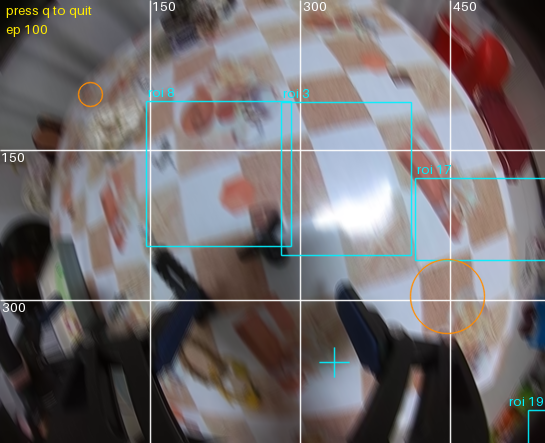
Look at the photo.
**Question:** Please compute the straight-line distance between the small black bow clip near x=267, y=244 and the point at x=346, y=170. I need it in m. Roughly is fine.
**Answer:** 0.09 m

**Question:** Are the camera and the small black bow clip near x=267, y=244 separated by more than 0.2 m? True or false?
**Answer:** false

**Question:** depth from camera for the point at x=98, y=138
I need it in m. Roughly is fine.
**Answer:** 0.18 m

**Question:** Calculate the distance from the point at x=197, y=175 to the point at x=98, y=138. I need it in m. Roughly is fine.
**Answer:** 0.16 m

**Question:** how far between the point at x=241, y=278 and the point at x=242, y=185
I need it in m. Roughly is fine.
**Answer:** 0.08 m

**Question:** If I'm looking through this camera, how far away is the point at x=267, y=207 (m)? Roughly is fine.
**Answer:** 0.17 m

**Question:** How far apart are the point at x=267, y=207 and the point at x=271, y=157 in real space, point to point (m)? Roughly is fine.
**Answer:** 0.04 m

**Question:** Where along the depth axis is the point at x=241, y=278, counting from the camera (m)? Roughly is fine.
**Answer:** 0.17 m

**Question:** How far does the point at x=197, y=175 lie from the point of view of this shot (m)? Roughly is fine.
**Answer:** 0.19 m

